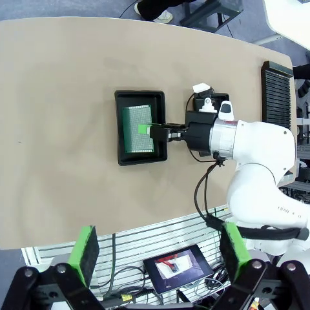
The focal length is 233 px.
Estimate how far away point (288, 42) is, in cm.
227.2
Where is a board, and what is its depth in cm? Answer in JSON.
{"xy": [137, 120], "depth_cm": 62.0}
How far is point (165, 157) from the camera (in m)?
0.635
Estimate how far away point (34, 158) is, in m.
0.512
